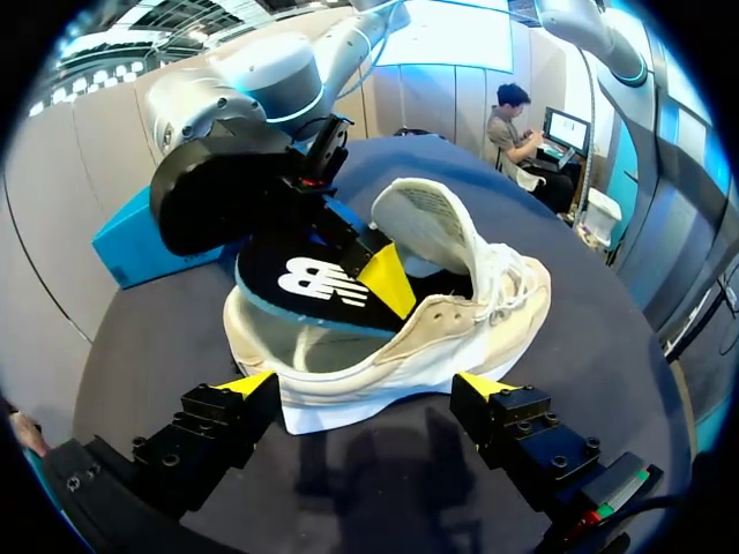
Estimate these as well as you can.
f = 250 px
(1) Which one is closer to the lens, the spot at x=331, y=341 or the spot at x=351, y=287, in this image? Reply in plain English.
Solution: The spot at x=351, y=287.
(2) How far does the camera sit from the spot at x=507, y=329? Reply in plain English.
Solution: Close to 15.8 centimetres.
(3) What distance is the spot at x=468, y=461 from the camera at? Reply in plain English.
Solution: The camera is 14.1 centimetres from the spot at x=468, y=461.
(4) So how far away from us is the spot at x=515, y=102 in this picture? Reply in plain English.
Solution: About 115.9 centimetres from the camera.
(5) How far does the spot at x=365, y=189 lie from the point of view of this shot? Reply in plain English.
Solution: Maybe 47.3 centimetres.
